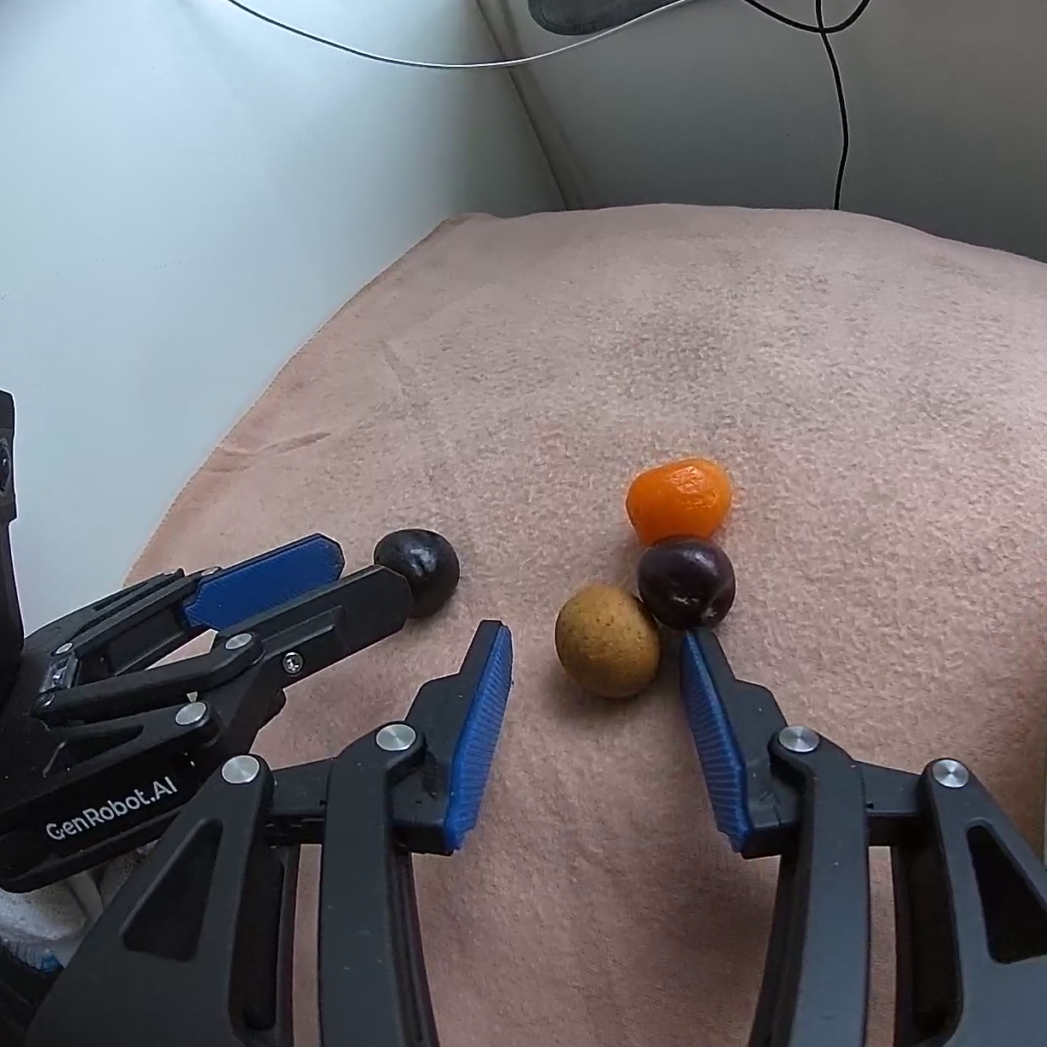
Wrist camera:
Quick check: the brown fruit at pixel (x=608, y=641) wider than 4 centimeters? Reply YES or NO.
NO
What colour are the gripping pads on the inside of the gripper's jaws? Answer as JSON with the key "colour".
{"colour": "blue"}
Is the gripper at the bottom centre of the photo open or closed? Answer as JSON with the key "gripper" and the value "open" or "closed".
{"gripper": "open"}
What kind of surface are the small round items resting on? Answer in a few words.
A pinkish, fuzzy cloth
